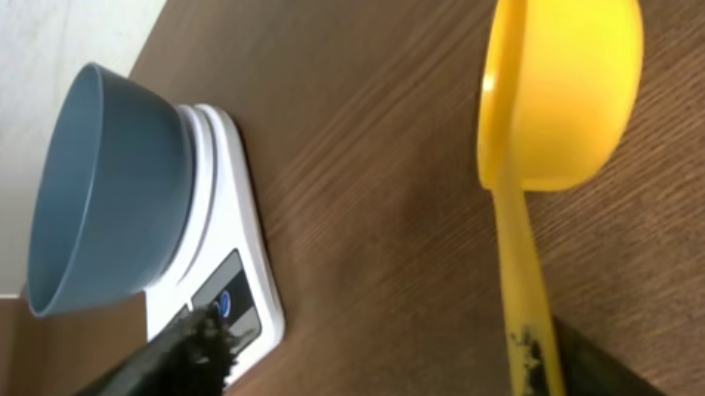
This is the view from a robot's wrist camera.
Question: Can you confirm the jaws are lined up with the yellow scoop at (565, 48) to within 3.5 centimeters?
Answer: no

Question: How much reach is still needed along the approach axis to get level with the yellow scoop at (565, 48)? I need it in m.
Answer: 0.046 meters

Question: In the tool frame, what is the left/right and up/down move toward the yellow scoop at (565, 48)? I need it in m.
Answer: right: 0.046 meters, up: 0.046 meters

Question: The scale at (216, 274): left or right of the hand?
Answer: left

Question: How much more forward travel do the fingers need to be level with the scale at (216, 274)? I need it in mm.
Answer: 174 millimeters

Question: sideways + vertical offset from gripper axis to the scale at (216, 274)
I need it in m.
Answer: left: 0.104 meters, down: 0.124 meters

